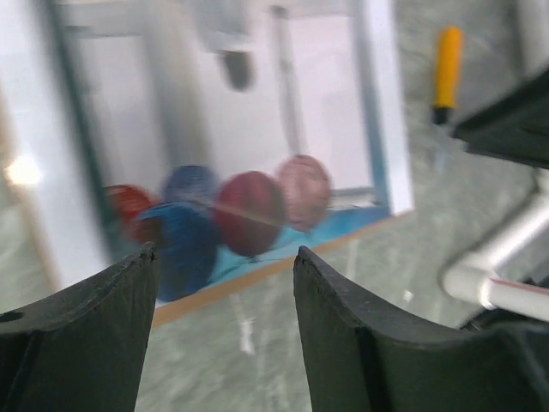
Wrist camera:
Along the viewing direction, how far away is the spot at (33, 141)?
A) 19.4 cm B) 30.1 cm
A
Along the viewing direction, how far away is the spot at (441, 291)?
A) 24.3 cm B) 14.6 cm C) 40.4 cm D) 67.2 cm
C
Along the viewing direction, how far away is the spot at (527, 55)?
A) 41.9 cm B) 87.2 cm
A
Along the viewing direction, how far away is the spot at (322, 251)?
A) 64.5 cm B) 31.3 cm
B
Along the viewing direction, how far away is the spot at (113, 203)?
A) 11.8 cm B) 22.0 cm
B
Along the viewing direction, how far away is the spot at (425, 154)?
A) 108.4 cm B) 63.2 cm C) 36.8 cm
C
